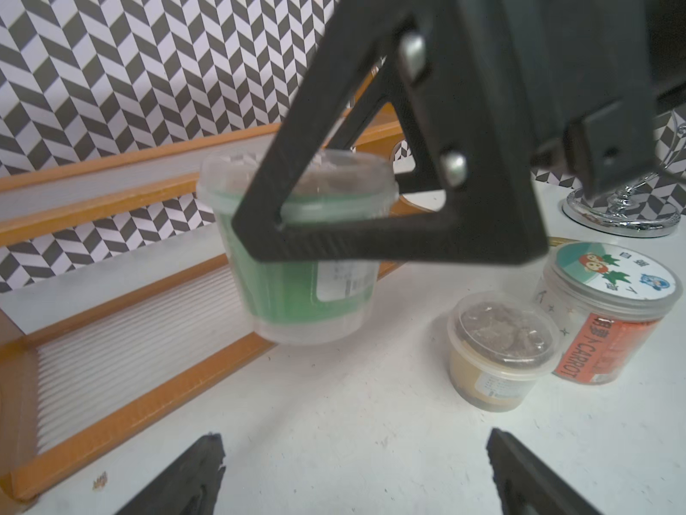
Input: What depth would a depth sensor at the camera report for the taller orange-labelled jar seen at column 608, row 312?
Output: 21.0cm.
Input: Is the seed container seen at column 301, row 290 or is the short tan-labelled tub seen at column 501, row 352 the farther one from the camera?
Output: The short tan-labelled tub.
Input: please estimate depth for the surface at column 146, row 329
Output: 30.4cm.
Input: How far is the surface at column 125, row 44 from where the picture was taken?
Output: 41.6cm.
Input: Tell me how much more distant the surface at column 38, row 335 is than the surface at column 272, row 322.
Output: 17.2cm.
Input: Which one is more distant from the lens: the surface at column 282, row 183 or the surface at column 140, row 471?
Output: The surface at column 140, row 471.
